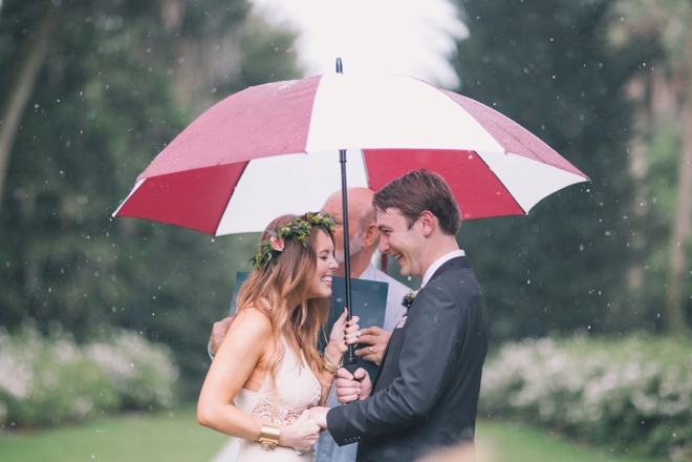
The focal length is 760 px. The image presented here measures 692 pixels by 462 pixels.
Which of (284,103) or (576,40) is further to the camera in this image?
(576,40)

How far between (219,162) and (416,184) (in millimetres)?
771

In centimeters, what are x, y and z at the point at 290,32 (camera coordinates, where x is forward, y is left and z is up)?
(2905, 210, 756)

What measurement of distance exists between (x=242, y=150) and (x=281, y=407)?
1120 millimetres

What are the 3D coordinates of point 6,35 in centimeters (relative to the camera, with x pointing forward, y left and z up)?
(1429, 635, 366)

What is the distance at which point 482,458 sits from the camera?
12727mm

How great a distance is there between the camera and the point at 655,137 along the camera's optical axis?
64.2 ft

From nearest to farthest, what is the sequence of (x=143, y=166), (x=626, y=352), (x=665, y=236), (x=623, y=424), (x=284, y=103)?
(x=284, y=103), (x=623, y=424), (x=626, y=352), (x=665, y=236), (x=143, y=166)

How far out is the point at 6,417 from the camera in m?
11.4

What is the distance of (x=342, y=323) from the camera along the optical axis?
3.27 meters

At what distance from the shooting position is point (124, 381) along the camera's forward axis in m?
15.4

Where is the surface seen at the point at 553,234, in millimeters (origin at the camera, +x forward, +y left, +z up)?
(14891, -4041, -72)

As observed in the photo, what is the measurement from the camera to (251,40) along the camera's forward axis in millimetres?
25031

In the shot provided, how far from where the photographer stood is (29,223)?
1534 centimetres

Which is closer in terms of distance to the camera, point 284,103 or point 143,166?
point 284,103

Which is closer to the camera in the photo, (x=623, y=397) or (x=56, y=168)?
(x=623, y=397)

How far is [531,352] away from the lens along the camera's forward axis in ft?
46.1

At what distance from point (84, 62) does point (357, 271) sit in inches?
524

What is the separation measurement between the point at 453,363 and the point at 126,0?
17.2 meters

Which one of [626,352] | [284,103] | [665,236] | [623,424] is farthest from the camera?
[665,236]

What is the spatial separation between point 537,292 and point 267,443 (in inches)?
497

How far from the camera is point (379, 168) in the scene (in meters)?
4.23

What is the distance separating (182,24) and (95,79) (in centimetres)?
504
